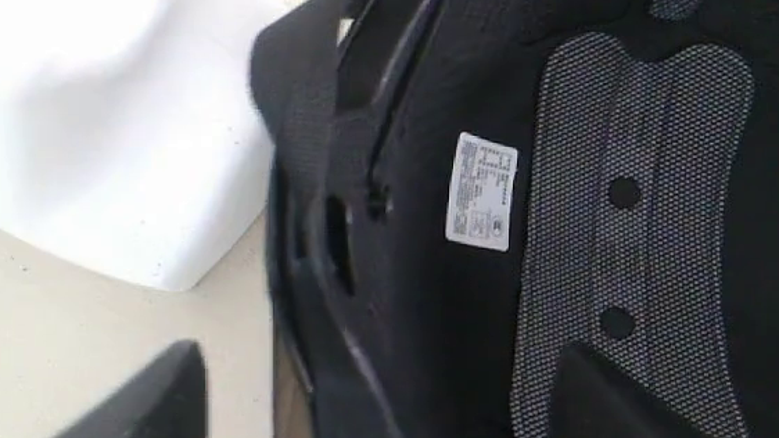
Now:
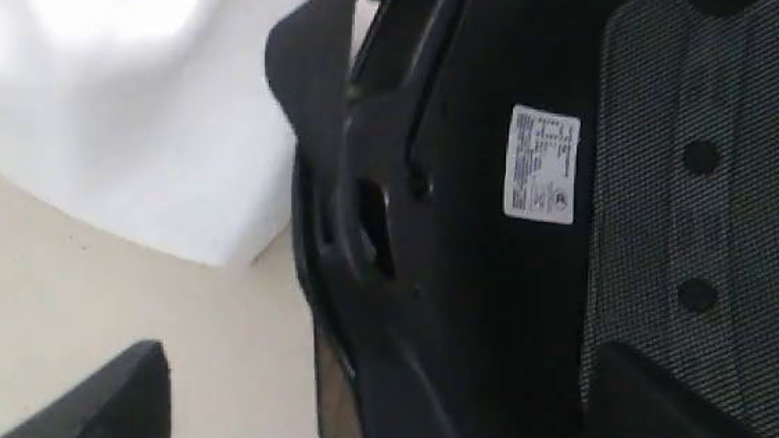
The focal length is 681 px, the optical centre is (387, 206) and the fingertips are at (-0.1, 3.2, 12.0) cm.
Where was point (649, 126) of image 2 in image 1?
[580, 161]
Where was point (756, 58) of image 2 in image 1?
[677, 104]
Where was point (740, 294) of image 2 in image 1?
[655, 323]
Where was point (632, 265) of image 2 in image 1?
[560, 292]
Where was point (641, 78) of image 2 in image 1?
[575, 114]
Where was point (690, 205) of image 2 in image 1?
[613, 237]
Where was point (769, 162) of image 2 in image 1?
[684, 200]
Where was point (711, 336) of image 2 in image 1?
[629, 361]
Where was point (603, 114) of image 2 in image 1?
[539, 146]
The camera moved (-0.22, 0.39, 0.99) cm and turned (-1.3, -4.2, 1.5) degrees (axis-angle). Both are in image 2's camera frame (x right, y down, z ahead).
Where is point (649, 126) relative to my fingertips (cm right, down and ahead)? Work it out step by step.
Same point in image 1: (580, 161)
Lens distortion: small, but the point shifts too little to triangulate reliably
Depth ≈ 24.2 cm
Right of the camera = (x − centre x) × depth ÷ focal length = (649 − 387) × 24.2 ÷ 681 = 9.3 cm
Down from the camera = (y − centre y) × depth ÷ focal length = (126 − 206) × 24.2 ÷ 681 = -2.8 cm
From the fingertips = (right, down, depth) − fingertips = (9.3, -2.8, 24.2) − (-0.1, 3.2, 12.0) = (9.4, -6.0, 12.2) cm
Is that point where the fingertips would close? no
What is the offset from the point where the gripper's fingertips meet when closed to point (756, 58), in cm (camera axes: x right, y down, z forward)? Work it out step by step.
Same point in image 1: (677, 104)
Lens distortion: small, but the point shifts too little to triangulate reliably
Depth ≈ 23.8 cm
Right of the camera ≈ 12.7 cm
Down from the camera ≈ -5.1 cm
From the fingertips = (right, down, depth) − fingertips = (12.7, -5.1, 23.8) − (-0.1, 3.2, 12.0) = (12.8, -8.3, 11.8) cm
Is that point where the fingertips would close? no
